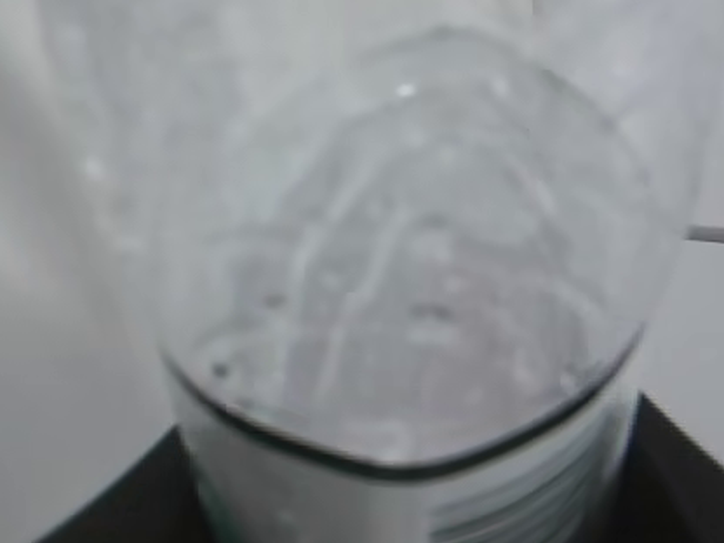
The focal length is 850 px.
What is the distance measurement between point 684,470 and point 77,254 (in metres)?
0.198

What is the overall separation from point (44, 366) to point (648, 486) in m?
0.193

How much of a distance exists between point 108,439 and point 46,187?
0.252 feet

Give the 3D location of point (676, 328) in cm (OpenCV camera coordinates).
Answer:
(13.2, 2.4, 35.2)

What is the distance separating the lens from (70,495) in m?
0.252

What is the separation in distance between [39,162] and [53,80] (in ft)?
0.077

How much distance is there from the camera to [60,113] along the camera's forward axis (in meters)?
0.239

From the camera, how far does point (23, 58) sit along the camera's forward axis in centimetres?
22.6

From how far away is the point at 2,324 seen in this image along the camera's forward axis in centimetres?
22.8

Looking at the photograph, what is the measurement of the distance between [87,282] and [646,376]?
221 mm

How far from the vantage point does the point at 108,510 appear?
8.4cm

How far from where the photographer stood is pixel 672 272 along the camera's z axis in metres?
0.362

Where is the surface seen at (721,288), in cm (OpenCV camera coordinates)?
(15.1, 0.7, 35.2)

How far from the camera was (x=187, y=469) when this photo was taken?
0.091 meters

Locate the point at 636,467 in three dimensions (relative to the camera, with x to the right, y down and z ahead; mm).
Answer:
(28, 20, 87)

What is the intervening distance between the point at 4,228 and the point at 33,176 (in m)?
0.016

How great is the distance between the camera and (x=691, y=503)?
0.080 meters

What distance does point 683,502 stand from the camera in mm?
80
